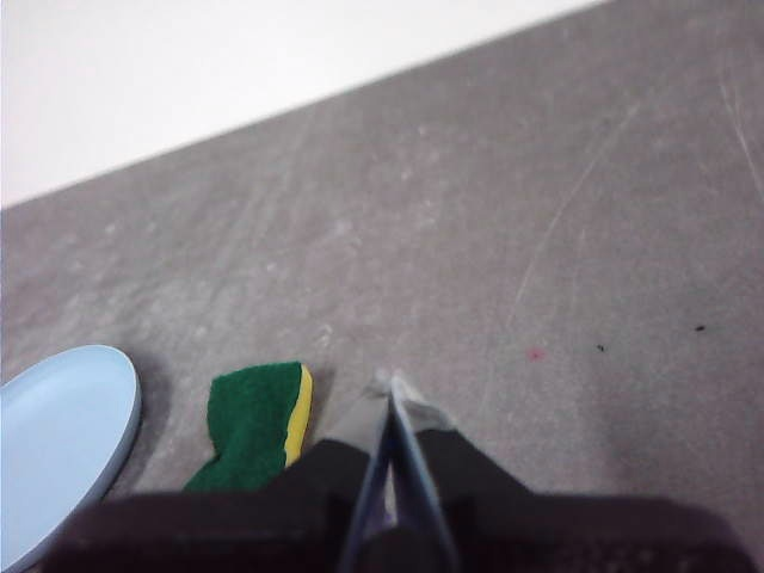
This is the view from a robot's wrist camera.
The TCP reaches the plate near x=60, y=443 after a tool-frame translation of 25.6 cm to the left, 19.3 cm down and 24.1 cm forward.
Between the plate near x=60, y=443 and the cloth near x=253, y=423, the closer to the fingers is the cloth.
